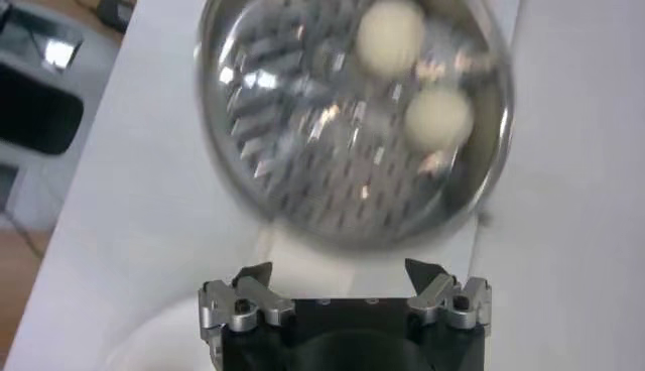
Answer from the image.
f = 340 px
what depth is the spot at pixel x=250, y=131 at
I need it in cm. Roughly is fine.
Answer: around 32 centimeters
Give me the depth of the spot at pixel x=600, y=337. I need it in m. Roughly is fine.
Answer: around 0.59 meters
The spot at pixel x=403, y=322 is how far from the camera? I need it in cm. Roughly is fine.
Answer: around 15 centimeters
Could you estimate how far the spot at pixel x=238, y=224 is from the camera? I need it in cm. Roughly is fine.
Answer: around 46 centimeters
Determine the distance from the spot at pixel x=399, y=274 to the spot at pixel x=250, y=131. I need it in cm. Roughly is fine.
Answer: around 33 centimeters
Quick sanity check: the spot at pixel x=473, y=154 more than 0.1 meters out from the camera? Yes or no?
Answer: yes
